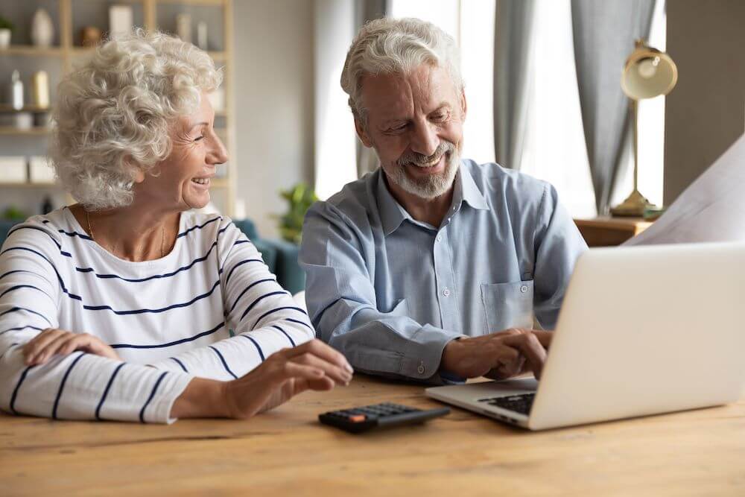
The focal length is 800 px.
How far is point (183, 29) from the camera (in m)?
7.027
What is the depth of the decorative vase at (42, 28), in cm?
682.8
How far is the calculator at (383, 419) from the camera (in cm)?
107.1
